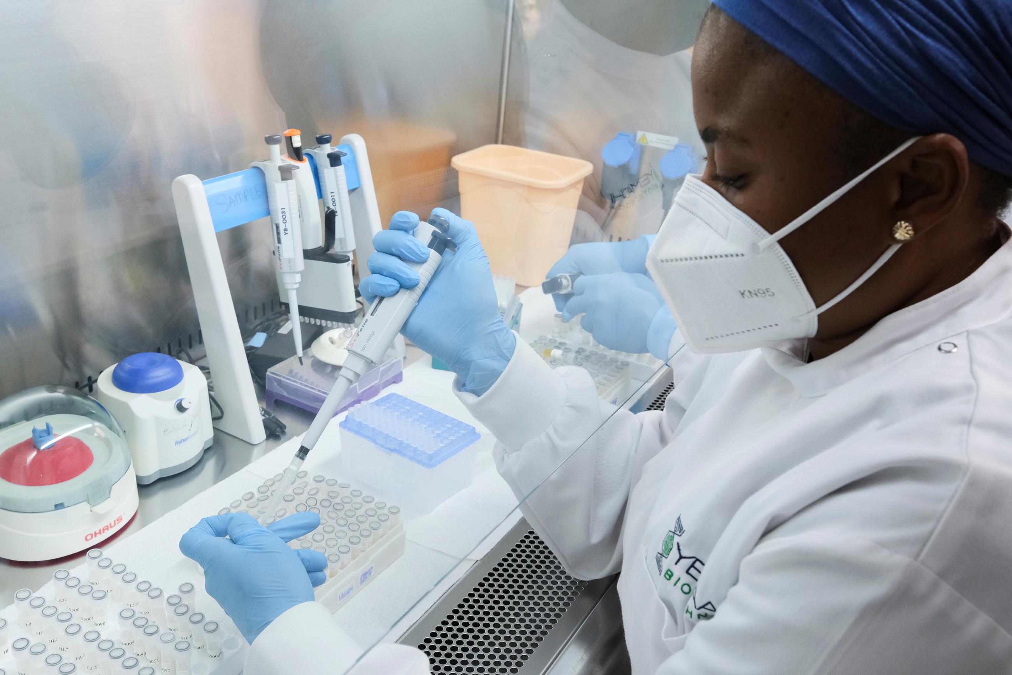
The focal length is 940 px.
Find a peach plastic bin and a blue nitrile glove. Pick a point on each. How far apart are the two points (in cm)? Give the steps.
Peach plastic bin: at (520, 205), depth ≈ 108.2 cm
Blue nitrile glove: at (445, 300), depth ≈ 77.4 cm
Gap in the image plane ≈ 13.8 cm
Depth gap = 108.2 − 77.4 = 30.8 cm
Total distance = √(gap in the image plane² + depth gap²) = √(13.8² + 30.8²) = 33.8 cm
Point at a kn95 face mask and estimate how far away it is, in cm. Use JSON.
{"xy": [738, 271], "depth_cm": 59.5}
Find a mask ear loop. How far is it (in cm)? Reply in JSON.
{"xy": [831, 202], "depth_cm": 53.9}
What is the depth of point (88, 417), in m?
0.79
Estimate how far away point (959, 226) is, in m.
0.54
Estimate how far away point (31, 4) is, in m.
0.78
